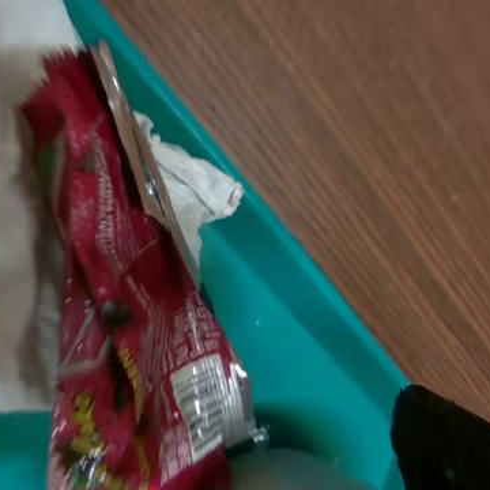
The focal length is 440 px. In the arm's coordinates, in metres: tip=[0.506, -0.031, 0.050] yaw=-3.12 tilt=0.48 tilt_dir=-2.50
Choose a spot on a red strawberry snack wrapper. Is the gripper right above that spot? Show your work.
Red strawberry snack wrapper: pixel (153, 402)
Spot straight below the gripper: (149, 363)
Offset right in the image ≈ 0.002 m
Offset up in the image ≈ -0.013 m
Image right, in the arm's axes = (cos(yaw), sin(yaw)) = (cos(-3.12), sin(-3.12)) = (-1.000, -0.022)
Image up, in the arm's axes = (-sin(yaw), cos(yaw)) = (0.022, -1.000)
Move = offset right × image right + offset up × image up = 0.002 × (-1.000, -0.022) + (-0.013) × (0.022, -1.000) = (-0.002, 0.013) m
New position = tip + move = (0.506, -0.031) + (-0.002, 0.013) = (0.504, -0.018) m
Distance to move = √((-0.002)² + 0.013²) = 0.013 m
Lined up (within 0.02 m)? 0.013 < 0.02, so yes
